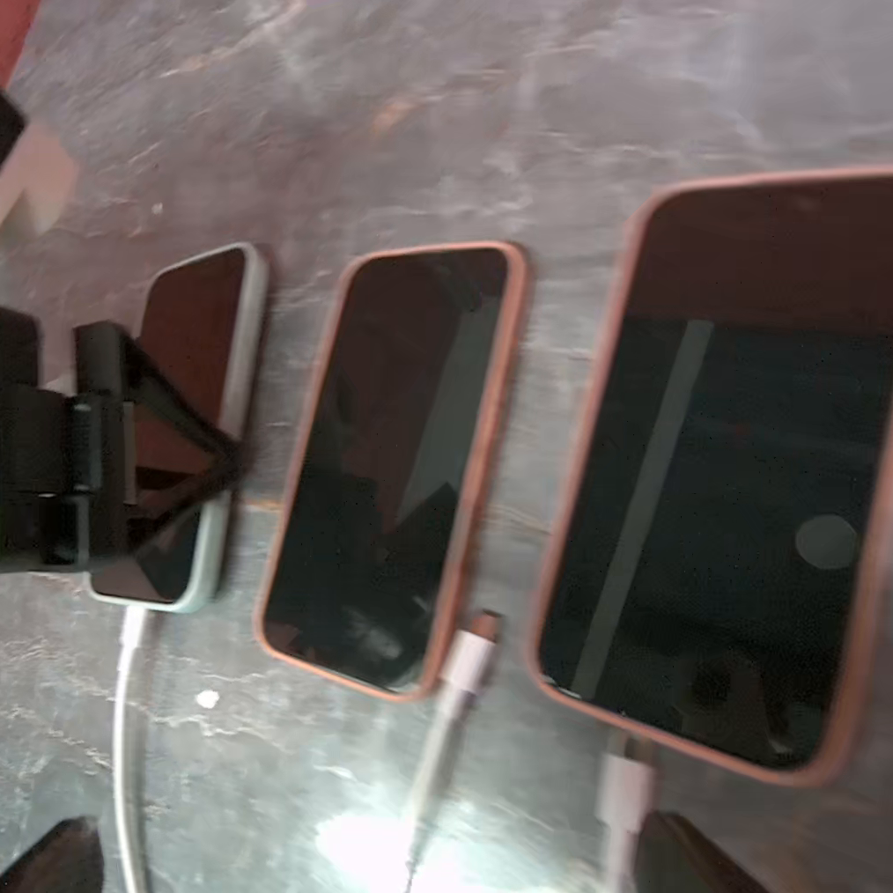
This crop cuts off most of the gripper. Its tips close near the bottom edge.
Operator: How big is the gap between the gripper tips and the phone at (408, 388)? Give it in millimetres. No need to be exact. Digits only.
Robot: 155
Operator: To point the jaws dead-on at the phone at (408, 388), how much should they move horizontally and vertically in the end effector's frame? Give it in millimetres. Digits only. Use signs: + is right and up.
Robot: 16, 30
